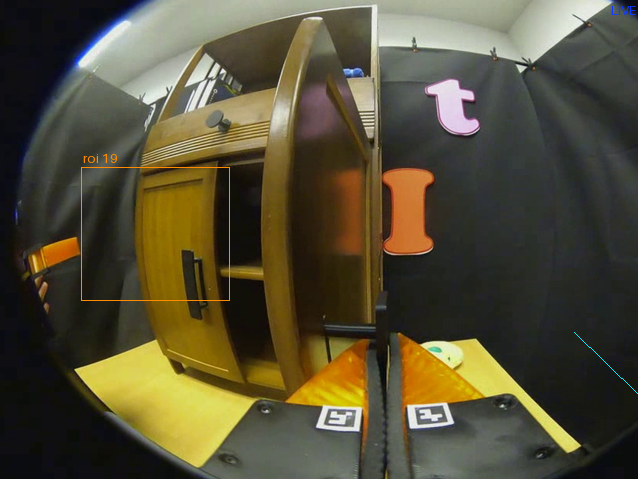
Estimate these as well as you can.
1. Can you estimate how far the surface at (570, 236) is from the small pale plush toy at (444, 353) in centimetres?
roughly 52.7 centimetres
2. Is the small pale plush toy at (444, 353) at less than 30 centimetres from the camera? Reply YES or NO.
NO
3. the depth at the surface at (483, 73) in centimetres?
roughly 53.4 centimetres
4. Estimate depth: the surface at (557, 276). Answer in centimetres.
roughly 46.7 centimetres
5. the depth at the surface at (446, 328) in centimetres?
roughly 62.2 centimetres
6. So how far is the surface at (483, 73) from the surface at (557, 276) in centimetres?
roughly 83.3 centimetres
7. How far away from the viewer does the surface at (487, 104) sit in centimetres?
roughly 53.8 centimetres
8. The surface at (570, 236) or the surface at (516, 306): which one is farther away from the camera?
the surface at (516, 306)
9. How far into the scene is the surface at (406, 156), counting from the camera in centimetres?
roughly 62.0 centimetres
